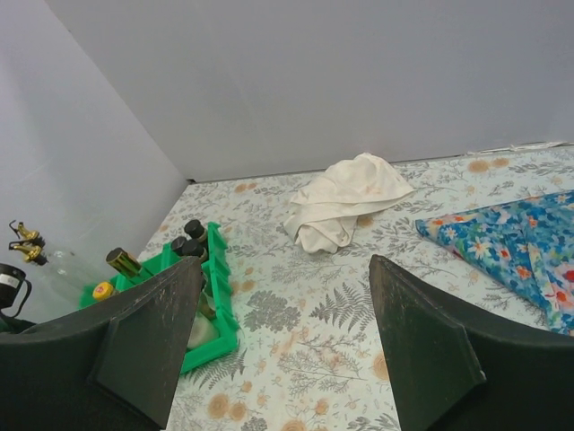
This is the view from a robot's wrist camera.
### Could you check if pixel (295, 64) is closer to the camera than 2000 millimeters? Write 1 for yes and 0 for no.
1

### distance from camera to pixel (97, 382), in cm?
6.9 centimeters.

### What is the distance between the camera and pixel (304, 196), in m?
0.789 meters.

